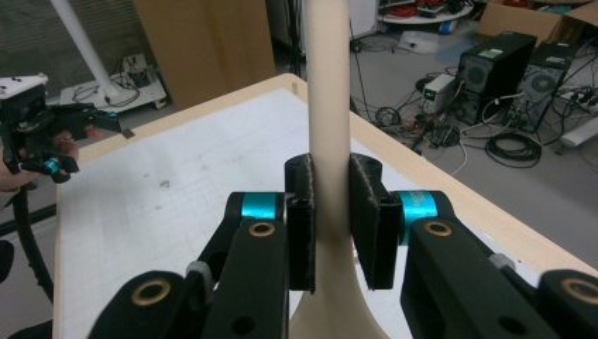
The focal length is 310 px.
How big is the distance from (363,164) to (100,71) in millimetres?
2557

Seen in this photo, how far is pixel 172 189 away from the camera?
0.529 metres

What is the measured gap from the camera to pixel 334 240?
108 mm

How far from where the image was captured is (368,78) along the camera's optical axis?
2.153m

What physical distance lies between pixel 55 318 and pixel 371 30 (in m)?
2.805

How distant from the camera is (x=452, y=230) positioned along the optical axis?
0.223ft

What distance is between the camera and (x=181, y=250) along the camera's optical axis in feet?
1.413

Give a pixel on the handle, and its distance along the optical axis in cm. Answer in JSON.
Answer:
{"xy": [327, 106], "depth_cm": 9.9}

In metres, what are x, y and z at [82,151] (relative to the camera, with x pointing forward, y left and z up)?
(0.674, 0.479, 0.040)

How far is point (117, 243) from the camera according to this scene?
0.454 m

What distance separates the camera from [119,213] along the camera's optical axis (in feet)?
1.636

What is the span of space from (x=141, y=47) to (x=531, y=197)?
2.717m

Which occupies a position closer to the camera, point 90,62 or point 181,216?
point 181,216

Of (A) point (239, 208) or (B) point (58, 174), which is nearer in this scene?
(A) point (239, 208)

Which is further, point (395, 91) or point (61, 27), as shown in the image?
point (61, 27)

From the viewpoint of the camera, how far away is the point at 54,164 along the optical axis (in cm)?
36.5

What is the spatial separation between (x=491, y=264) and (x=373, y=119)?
1791mm

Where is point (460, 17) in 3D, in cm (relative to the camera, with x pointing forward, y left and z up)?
(273.1, -146.0, 136.9)
